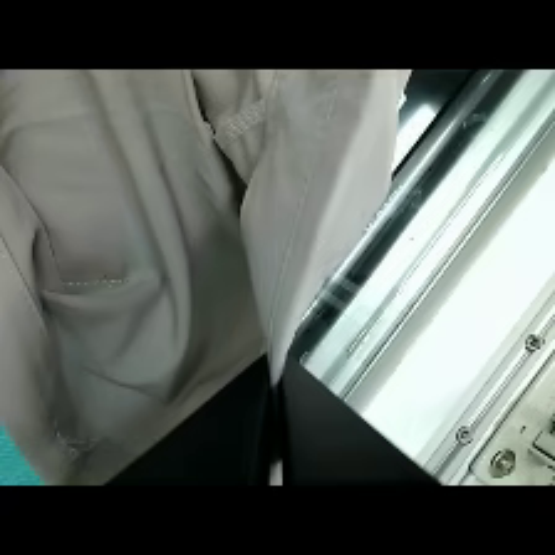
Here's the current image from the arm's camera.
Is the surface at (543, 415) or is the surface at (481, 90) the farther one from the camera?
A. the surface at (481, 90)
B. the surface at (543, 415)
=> B. the surface at (543, 415)
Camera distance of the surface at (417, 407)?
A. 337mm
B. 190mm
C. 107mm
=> A. 337mm
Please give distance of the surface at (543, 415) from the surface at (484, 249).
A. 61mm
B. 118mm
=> B. 118mm
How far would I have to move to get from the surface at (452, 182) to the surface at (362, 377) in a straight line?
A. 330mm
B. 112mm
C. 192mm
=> B. 112mm
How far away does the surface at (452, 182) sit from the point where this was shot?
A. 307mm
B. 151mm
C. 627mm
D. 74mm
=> A. 307mm
